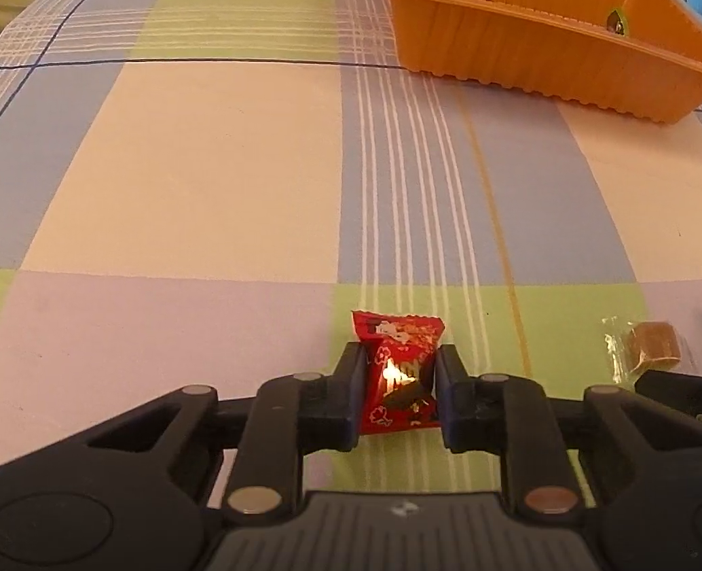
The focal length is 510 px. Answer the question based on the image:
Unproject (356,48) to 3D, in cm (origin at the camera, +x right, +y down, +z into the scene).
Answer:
(0.1, -15.9, 31.8)

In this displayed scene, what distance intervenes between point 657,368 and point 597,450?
0.133 meters

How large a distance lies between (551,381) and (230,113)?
0.213m

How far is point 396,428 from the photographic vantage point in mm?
146

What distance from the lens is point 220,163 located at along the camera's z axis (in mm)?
242

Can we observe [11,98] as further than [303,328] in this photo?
Yes

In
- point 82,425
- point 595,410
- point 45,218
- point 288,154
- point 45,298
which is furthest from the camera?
point 288,154

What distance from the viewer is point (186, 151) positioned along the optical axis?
0.245 meters

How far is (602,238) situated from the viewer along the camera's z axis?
0.773 feet

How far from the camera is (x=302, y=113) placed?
0.271 meters

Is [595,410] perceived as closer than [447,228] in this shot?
Yes

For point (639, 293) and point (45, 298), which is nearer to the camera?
point (45, 298)

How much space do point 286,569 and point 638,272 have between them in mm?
232

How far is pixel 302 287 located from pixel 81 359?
94 mm

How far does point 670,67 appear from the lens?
0.249 meters

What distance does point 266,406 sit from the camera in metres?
0.092

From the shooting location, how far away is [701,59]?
284 millimetres

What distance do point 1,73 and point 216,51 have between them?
0.167m

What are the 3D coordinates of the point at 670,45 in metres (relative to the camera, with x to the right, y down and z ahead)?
(0.260, -0.193, 0.321)

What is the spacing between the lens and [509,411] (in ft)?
0.290

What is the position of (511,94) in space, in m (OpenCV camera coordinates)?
(0.105, -0.125, 0.306)

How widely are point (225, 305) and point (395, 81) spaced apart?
18.6 centimetres

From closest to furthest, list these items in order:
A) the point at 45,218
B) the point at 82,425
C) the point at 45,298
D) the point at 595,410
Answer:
the point at 595,410 < the point at 82,425 < the point at 45,298 < the point at 45,218
